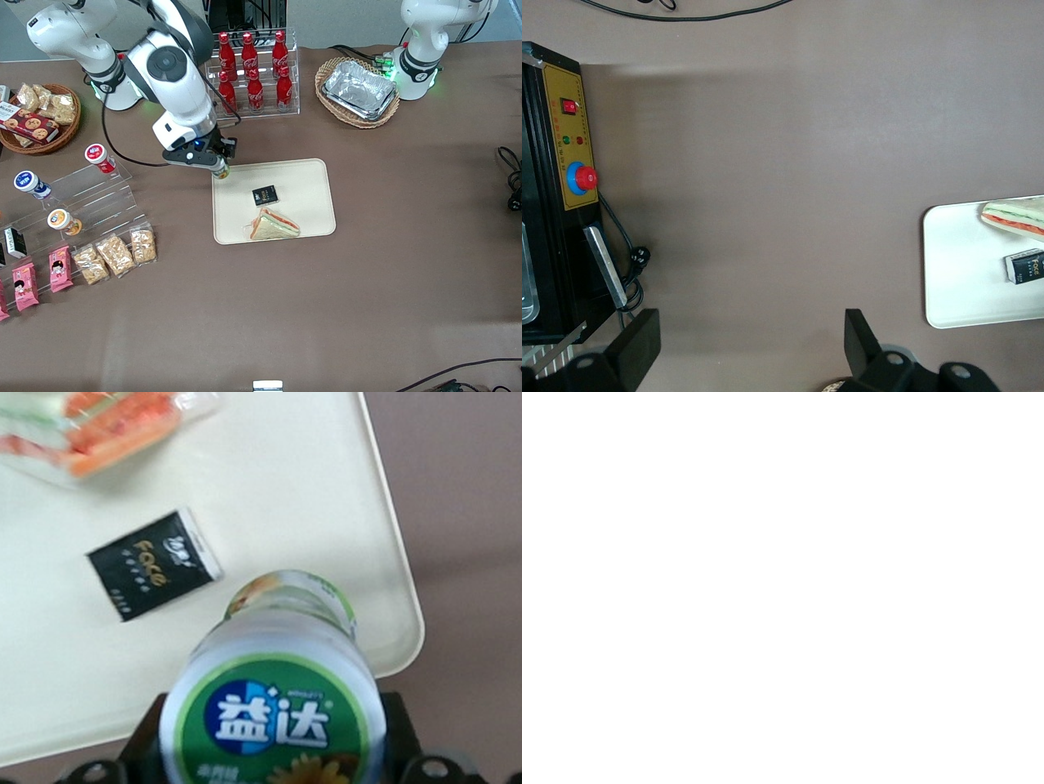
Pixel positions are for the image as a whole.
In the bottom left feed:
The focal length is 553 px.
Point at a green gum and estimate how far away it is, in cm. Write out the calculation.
Pixel: (272, 732)
Edge pixels: (161, 754), (374, 680)
Apparent size = √((374 - 161)² + (754 - 680)²) = 225 px
True size ≈ 5.2 cm
Depth = focal length × true size / apparent size = 553 × 5.2 / 225 = 12.8 cm
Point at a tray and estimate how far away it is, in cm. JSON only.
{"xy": [283, 467], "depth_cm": 38.0}
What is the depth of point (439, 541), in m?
0.38
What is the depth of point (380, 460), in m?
0.38
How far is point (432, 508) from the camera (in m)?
0.38
